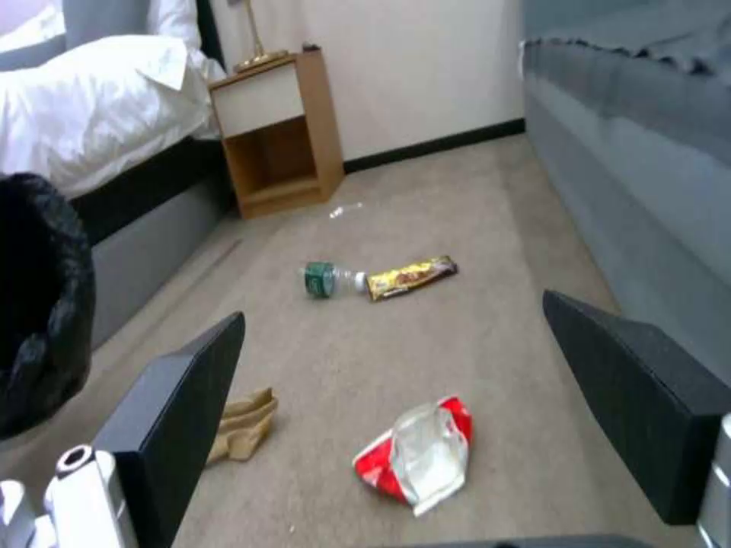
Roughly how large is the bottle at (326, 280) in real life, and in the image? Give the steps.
Physical size ~ 14.8 cm
Edge pixels: (304, 280), (365, 280)
Size in the image = 365 - 304 = 61 px
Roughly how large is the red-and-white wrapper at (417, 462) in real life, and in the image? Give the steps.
Physical size ~ 13.4 cm
Edge pixels: (384, 492), (470, 417)
Size in the image = sqrt((470 - 384)**2 + (492 - 417)**2) = 114 px
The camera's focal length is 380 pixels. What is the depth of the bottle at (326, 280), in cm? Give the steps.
Distance = focal length * physical size / size in the image = 380 * 14.8 / 61 = 92.2 cm
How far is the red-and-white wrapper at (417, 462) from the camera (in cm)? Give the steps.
Distance = focal length * physical size / size in the image = 380 * 13.4 / 114 = 44.7 cm
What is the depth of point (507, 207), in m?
1.059
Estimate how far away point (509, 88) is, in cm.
157.0
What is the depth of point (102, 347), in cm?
100.8
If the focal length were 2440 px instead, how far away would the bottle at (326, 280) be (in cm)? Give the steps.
Distance = focal length * physical size / size in the image = 2440 * 14.8 / 61 = 592.0 cm
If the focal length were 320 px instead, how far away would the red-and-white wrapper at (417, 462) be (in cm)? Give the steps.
Distance = focal length * physical size / size in the image = 320 * 13.4 / 114 = 37.6 cm
